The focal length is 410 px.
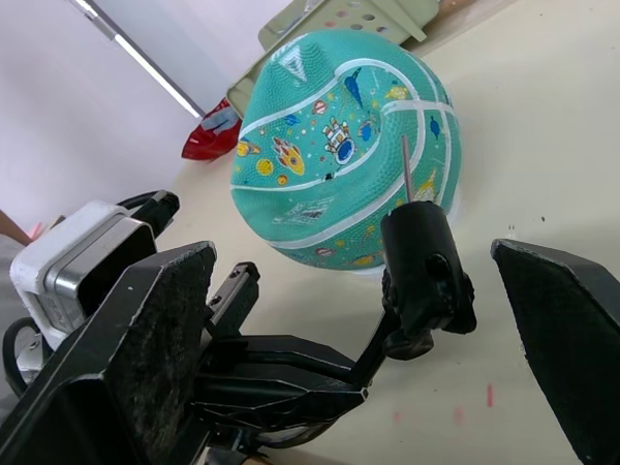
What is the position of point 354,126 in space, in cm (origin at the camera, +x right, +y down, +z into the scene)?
(3.0, -7.2, 27.2)

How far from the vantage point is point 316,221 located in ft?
0.799

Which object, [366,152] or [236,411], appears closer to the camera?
[236,411]

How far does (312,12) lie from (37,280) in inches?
16.91

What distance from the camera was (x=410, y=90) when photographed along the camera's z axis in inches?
8.86

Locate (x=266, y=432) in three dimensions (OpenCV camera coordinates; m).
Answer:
(-0.017, 0.077, 0.155)

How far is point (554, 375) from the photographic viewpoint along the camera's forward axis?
0.077 metres

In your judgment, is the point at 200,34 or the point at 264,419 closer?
the point at 264,419

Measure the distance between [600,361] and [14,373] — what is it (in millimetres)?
224

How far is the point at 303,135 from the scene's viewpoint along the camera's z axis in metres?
0.306

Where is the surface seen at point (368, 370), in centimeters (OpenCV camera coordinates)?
(2.0, 4.7, 13.7)

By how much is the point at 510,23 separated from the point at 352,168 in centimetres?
26.0

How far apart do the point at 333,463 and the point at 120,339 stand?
0.688 ft

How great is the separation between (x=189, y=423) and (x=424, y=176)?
0.558ft

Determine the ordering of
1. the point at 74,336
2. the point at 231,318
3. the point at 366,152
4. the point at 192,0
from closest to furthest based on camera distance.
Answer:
the point at 74,336 → the point at 231,318 → the point at 366,152 → the point at 192,0

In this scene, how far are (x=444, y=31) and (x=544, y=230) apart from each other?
1.091 ft

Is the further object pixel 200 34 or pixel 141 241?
pixel 200 34

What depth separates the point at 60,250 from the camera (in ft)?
0.460

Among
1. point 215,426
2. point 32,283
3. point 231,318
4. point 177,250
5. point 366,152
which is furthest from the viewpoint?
point 366,152

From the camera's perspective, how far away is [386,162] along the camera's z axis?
0.217 m

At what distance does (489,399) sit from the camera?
0.629 feet

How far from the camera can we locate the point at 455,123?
251 mm

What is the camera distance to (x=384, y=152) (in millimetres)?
217
